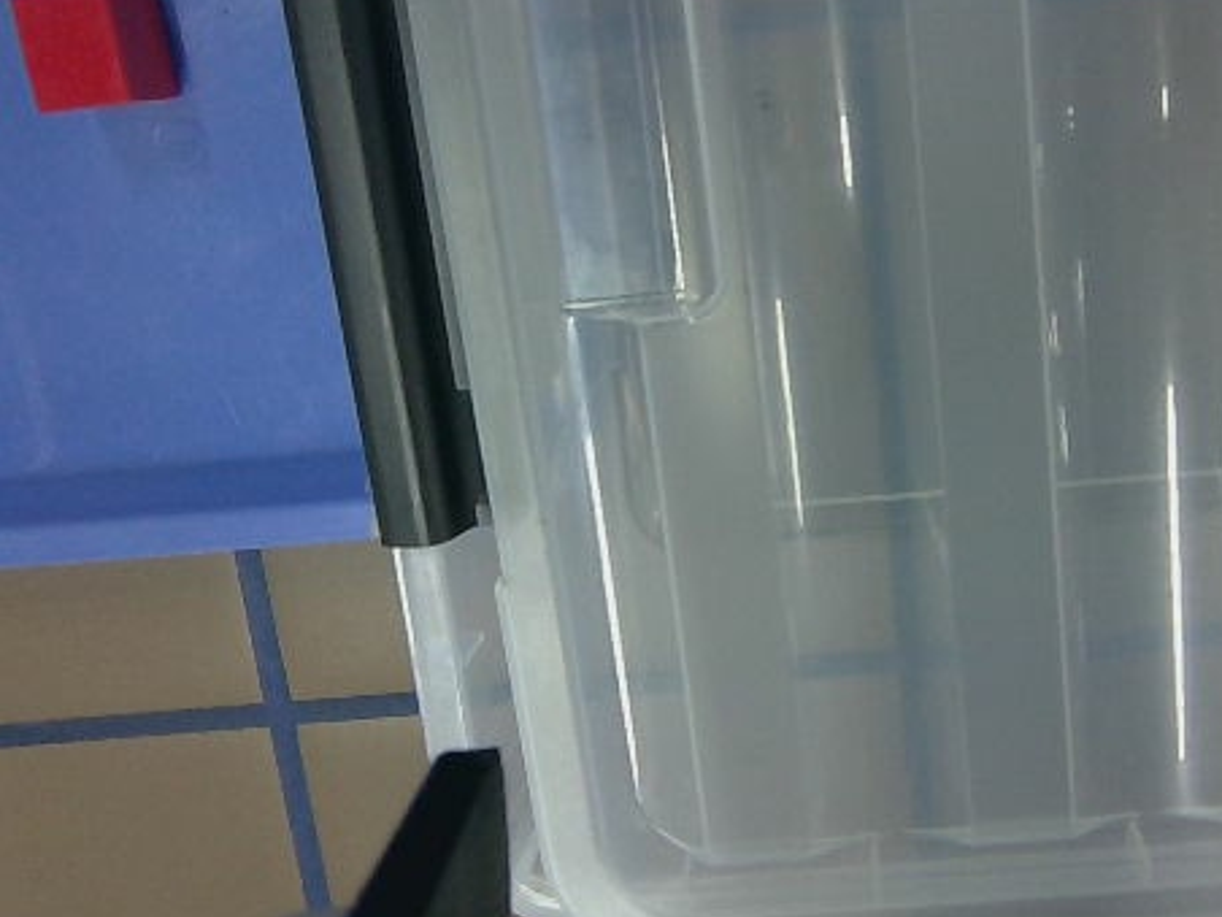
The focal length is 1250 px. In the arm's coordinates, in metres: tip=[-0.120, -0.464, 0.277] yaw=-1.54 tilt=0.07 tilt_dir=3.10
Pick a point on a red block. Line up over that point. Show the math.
Red block: pixel (93, 20)
Where the gripper would land: (827, 338)
Gap right in the picture ≈ -0.229 m
Gap up in the picture ≈ 0.111 m
Picture right, in the arm's axes = (cos(yaw), sin(yaw)) = (cos(-1.54), sin(-1.54)) = (0.031, -1.000)
Picture up, in the arm's axes = (-sin(yaw), cos(yaw)) = (1.000, 0.031)
Move = gap right * picture right + gap up * picture up = -0.229 * (0.031, -1.000) + 0.111 * (1.000, 0.031) = (0.104, 0.232) m
New position = tip + move = (-0.120, -0.464) + (0.104, 0.232) = (-0.016, -0.232) m
Distance to move = sqrt(0.104^2 + 0.232^2) = 0.254 m
Lined up already (within 0.02 m)? 0.254 >= 0.02, so no
